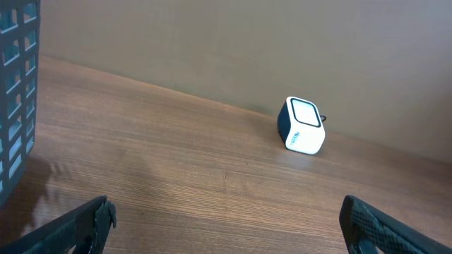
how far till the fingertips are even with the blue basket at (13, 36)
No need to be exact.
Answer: Something like 11 centimeters.
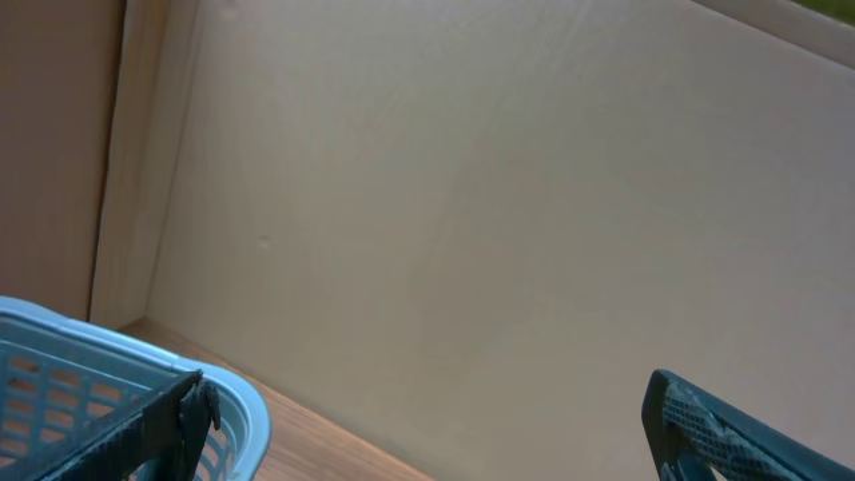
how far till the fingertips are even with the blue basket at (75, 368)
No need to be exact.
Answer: Something like 21 centimeters.
